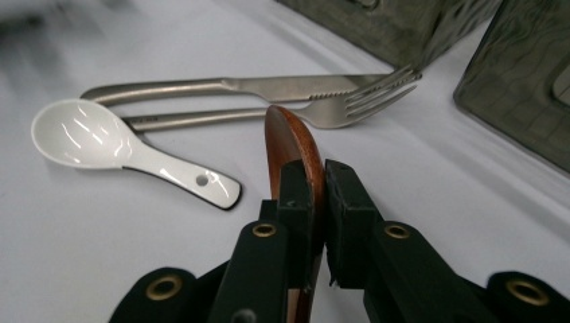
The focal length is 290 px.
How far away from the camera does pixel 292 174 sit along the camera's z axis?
91mm

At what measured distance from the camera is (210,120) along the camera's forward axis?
0.18 metres

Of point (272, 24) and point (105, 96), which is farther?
point (272, 24)

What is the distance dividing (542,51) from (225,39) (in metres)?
0.19

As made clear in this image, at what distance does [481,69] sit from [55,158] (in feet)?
0.76

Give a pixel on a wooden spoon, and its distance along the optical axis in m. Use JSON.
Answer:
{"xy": [292, 144], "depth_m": 0.101}

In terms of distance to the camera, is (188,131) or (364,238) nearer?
(364,238)

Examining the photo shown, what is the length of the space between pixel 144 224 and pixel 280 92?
110mm

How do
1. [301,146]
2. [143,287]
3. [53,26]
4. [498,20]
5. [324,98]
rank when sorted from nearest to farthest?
[143,287] → [301,146] → [498,20] → [324,98] → [53,26]

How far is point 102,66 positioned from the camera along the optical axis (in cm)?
23.2

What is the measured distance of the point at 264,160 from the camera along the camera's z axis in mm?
164

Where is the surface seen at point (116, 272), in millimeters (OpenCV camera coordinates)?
(-82, 54, 141)

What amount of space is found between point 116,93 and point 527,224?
9.83 inches

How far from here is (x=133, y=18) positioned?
26.4 centimetres

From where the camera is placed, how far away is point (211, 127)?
0.597ft

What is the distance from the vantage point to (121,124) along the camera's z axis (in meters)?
0.17

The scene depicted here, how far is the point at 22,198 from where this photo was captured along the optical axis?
0.17 meters

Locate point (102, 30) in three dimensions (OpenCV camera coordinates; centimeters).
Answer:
(-16.4, -11.8, 26.1)
